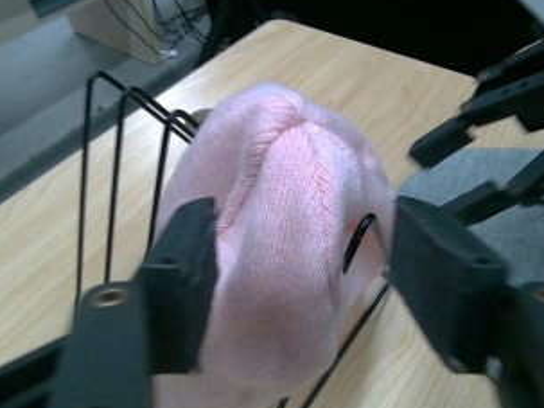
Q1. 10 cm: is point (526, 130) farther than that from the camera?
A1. Yes.

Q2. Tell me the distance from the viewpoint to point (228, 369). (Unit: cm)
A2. 13.6

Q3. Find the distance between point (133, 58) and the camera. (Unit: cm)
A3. 163.6

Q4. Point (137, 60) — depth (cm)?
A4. 162.9

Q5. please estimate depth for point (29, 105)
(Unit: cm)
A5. 144.4

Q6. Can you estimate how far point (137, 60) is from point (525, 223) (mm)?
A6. 1637

